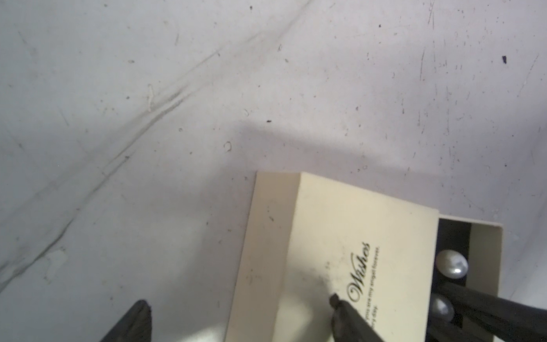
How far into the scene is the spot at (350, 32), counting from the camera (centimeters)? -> 15.1 cm.
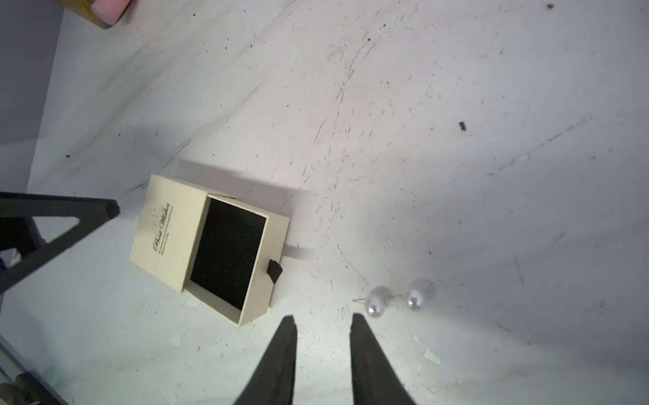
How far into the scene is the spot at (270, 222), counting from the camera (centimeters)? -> 16.3 cm.
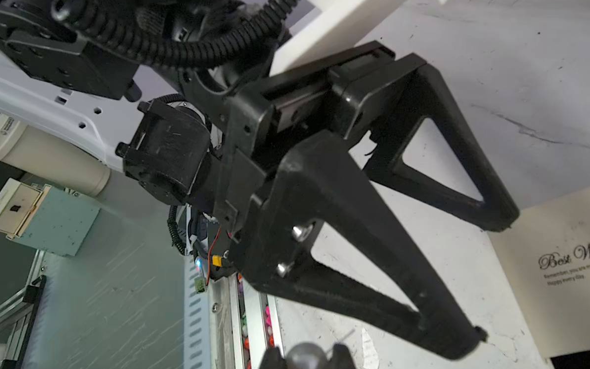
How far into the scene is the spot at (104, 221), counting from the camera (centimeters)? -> 62.9 cm.
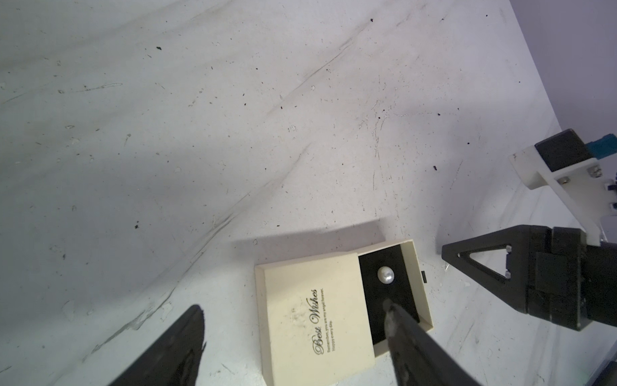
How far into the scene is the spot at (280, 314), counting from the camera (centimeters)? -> 15.6 cm.
